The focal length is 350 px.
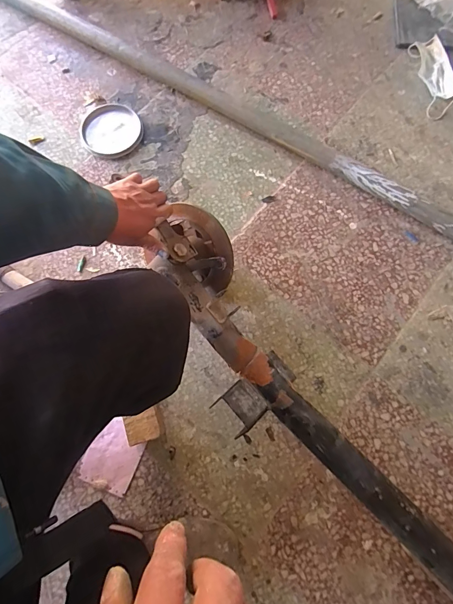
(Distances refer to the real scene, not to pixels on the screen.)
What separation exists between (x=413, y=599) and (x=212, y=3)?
4.725ft

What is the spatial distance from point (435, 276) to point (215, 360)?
0.518m

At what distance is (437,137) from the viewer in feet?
2.821

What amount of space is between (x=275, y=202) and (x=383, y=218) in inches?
9.98

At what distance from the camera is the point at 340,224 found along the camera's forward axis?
801 millimetres

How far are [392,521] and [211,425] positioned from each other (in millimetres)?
327

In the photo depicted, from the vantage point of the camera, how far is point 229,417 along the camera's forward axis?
27.61 inches

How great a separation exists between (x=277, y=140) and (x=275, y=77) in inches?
8.79

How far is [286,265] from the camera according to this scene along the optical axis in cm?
77.6

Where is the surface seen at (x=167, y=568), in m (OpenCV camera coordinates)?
(-0.034, 0.150, 0.207)

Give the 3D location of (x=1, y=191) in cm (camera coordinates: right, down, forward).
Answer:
(-22.8, -11.2, 34.5)

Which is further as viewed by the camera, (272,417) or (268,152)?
(268,152)

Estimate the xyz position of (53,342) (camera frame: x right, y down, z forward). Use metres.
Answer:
(-0.201, 0.047, 0.407)

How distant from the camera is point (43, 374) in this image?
1.282 feet

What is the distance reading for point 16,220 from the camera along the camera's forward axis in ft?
1.225

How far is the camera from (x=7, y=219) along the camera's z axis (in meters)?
0.363

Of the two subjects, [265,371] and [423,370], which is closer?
[265,371]

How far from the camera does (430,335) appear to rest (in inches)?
29.62

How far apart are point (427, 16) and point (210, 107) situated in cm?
66.5

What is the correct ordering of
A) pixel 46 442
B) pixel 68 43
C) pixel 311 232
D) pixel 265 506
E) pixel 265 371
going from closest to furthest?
1. pixel 46 442
2. pixel 265 371
3. pixel 265 506
4. pixel 311 232
5. pixel 68 43

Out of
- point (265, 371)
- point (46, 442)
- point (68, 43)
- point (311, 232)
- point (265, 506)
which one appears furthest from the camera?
point (68, 43)

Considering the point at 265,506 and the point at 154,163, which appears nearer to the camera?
the point at 265,506

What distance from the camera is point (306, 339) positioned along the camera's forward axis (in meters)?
0.741
